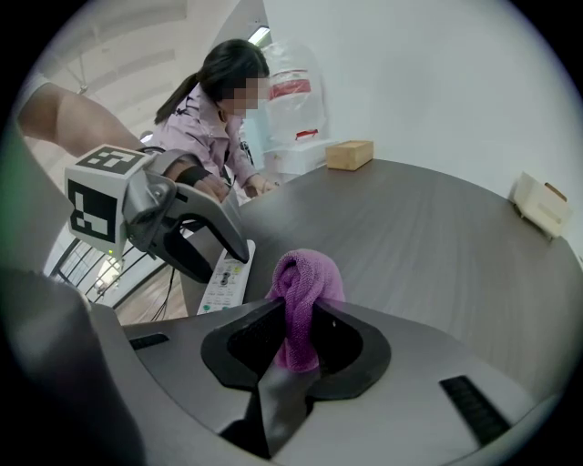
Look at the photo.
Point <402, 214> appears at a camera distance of 220 millimetres.
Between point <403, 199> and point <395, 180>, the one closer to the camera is point <403, 199>.
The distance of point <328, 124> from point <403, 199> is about 559 millimetres.
